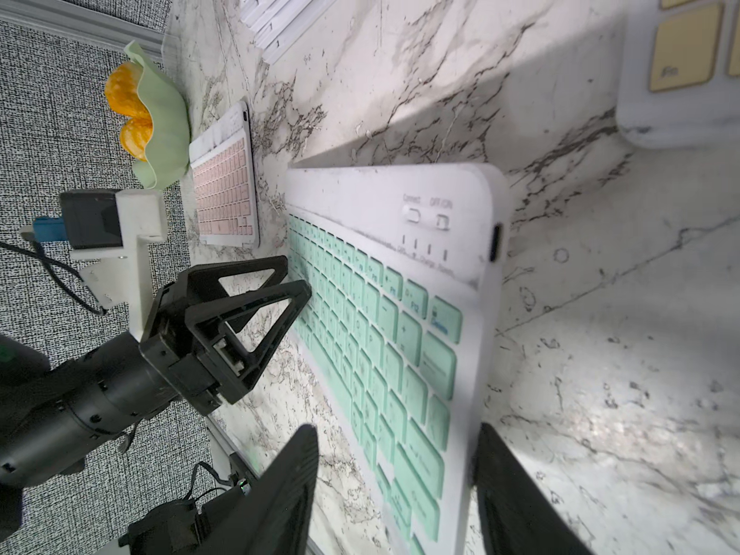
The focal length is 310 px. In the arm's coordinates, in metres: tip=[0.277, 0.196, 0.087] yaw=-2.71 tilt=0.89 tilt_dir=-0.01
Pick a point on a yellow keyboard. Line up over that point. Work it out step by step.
Yellow keyboard: at (730, 95)
Going straight down, the gripper lands at: (423, 430)
Offset right in the image ≈ 0.060 m
Offset up in the image ≈ 0.096 m
Image right, in the arm's axes = (cos(yaw), sin(yaw)) = (cos(-2.71), sin(-2.71)) = (-0.908, -0.418)
Image up, in the arm's axes = (-sin(yaw), cos(yaw)) = (0.418, -0.908)
Move = offset right × image right + offset up × image up = 0.060 × (-0.908, -0.418) + 0.096 × (0.418, -0.908) = (-0.014, -0.112) m
Target = tip + move = (0.277, 0.196) + (-0.014, -0.112) = (0.263, 0.084) m
Length of the move = √((-0.014)² + (-0.112)²) = 0.113 m
Lined up already (within 0.02 m)? 0.113 ≥ 0.02, so no
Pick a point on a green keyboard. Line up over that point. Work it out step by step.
Green keyboard: at (395, 313)
Going straight down, the gripper lands at: (423, 430)
Offset right in the image ≈ -0.021 m
Offset up in the image ≈ 0.032 m
Image right, in the arm's axes = (cos(yaw), sin(yaw)) = (cos(-2.71), sin(-2.71)) = (-0.908, -0.418)
Image up, in the arm's axes = (-sin(yaw), cos(yaw)) = (0.418, -0.908)
Move = offset right × image right + offset up × image up = -0.021 × (-0.908, -0.418) + 0.032 × (0.418, -0.908) = (0.032, -0.020) m
Target = tip + move = (0.277, 0.196) + (0.032, -0.020) = (0.309, 0.176) m
Length of the move = √(0.032² + (-0.020)²) = 0.038 m
Lined up already (within 0.02 m)? 0.038 ≥ 0.02, so no
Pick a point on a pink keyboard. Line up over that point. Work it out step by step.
Pink keyboard: at (224, 193)
Going straight down, the gripper lands at: (423, 430)
Offset right in the image ≈ -0.403 m
Offset up in the image ≈ 0.104 m
Image right, in the arm's axes = (cos(yaw), sin(yaw)) = (cos(-2.71), sin(-2.71)) = (-0.908, -0.418)
Image up, in the arm's axes = (-sin(yaw), cos(yaw)) = (0.418, -0.908)
Move = offset right × image right + offset up × image up = -0.403 × (-0.908, -0.418) + 0.104 × (0.418, -0.908) = (0.409, 0.074) m
Target = tip + move = (0.277, 0.196) + (0.409, 0.074) = (0.686, 0.270) m
Length of the move = √(0.409² + 0.074²) = 0.416 m
Lined up already (within 0.02 m)? 0.416 ≥ 0.02, so no
